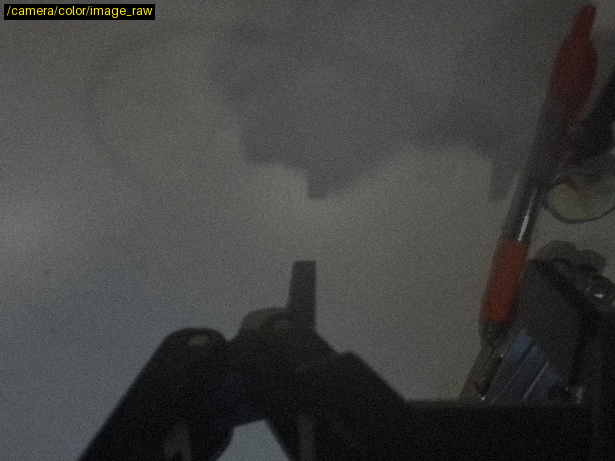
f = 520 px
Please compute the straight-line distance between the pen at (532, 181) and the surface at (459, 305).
about 65 mm
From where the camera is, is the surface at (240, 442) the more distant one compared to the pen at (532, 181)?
yes
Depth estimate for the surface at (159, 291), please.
about 236 mm
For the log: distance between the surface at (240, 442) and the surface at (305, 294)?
about 167 mm
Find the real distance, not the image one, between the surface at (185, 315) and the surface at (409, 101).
about 138 mm
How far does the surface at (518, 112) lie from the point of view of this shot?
about 198 mm
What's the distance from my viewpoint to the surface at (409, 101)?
about 198 mm
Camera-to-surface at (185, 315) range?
about 241 mm
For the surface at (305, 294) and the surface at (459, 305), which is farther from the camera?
the surface at (459, 305)
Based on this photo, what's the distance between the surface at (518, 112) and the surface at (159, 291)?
about 170 mm
